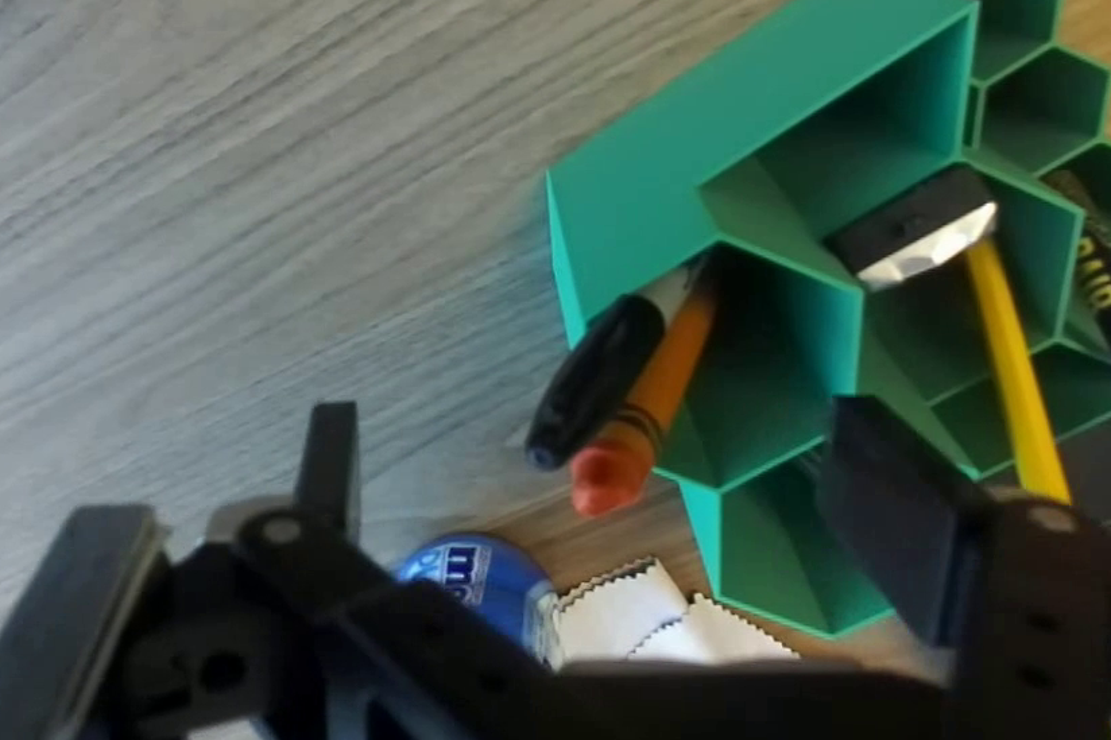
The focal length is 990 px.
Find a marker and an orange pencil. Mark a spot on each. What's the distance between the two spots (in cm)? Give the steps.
Marker: at (599, 372), depth ≈ 17.5 cm
Orange pencil: at (616, 460), depth ≈ 18.5 cm
Gap in the image plane ≈ 1.8 cm
Depth gap = 18.5 - 17.5 = 1.0 cm
Straight-line distance = √(gap in the image plane² + depth gap²) = √(1.8² + 1.0²) = 2.1 cm
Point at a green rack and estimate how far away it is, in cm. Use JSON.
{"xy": [904, 76], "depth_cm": 20.6}
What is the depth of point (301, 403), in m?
0.305
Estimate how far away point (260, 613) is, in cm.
11.2
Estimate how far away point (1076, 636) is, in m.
0.090
